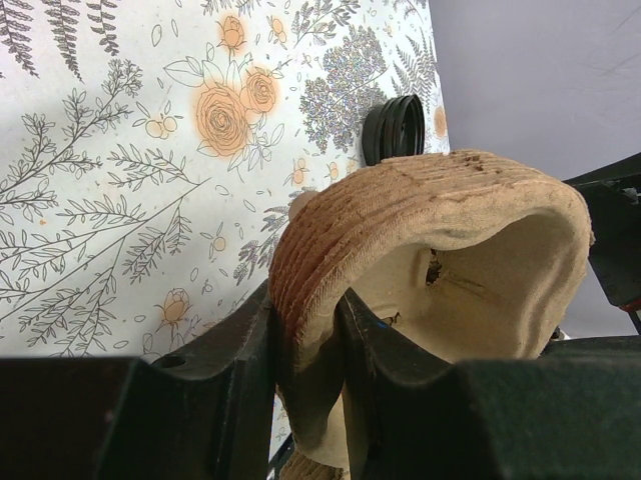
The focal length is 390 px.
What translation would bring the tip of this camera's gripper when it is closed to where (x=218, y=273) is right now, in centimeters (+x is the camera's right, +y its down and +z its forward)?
(-5.8, 0.1, 9.8)

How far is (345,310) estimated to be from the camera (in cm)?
11.1

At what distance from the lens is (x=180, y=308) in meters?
0.227

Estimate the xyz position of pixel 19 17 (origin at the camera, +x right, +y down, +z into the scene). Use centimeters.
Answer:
(-12.1, -9.3, 16.0)

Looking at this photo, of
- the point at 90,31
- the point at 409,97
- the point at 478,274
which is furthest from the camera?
the point at 409,97

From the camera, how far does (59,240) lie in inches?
6.92

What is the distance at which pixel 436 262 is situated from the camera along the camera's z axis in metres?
0.169

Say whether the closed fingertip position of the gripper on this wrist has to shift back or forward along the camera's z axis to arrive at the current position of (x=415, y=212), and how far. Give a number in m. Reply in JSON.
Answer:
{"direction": "back", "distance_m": 0.056}

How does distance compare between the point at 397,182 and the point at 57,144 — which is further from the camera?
the point at 57,144

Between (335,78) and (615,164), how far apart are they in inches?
8.43

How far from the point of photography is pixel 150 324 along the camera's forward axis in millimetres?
213

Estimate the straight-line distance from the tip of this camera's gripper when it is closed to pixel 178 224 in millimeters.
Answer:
109

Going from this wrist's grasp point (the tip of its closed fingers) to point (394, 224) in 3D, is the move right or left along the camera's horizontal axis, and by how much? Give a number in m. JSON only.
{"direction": "right", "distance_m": 0.020}

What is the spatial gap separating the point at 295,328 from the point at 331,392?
1.24 inches

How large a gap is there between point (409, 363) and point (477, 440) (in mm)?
43

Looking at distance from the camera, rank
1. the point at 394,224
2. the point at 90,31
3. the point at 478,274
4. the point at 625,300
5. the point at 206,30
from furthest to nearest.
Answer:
the point at 206,30
the point at 625,300
the point at 90,31
the point at 478,274
the point at 394,224

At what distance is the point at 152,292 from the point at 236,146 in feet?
0.346

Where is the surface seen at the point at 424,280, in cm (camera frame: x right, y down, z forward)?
(4.9, 1.6, 17.2)

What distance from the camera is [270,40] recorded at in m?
0.272

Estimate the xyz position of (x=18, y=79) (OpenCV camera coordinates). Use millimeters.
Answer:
(-122, -68, 161)

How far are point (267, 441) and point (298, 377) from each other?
0.071 feet

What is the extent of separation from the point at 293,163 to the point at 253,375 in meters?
0.233

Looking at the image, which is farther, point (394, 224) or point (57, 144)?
point (57, 144)

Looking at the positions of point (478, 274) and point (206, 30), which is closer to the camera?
point (478, 274)

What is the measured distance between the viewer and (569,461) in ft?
0.093

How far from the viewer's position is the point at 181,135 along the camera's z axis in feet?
0.728

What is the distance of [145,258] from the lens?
8.21 inches
